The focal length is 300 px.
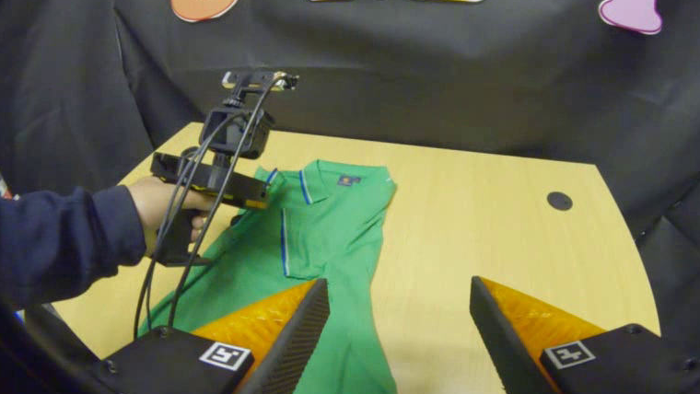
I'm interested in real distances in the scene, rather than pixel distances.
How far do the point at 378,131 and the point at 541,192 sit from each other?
1.247 feet

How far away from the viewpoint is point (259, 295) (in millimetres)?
382

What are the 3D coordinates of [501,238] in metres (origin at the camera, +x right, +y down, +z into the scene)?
(0.234, 0.082, 0.423)

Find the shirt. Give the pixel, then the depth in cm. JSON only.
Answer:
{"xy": [330, 335], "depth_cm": 33.4}

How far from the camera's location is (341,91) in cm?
59.6

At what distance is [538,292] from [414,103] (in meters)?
0.459

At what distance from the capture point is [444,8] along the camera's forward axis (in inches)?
15.80

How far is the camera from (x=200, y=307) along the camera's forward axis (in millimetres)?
364

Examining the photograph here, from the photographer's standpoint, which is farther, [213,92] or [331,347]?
[213,92]

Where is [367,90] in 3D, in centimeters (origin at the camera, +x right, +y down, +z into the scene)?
(3.3, -24.7, 57.5)

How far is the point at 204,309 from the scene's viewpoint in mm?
361

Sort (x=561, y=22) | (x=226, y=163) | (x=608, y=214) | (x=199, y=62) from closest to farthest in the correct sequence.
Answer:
(x=226, y=163) → (x=561, y=22) → (x=608, y=214) → (x=199, y=62)

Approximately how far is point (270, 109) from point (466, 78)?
1.512 feet

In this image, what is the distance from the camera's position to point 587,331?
0.246ft

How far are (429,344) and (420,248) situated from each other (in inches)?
6.65

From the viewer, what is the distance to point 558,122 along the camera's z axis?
0.488 m

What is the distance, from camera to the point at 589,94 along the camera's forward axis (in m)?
0.412

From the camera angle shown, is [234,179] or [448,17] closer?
[234,179]
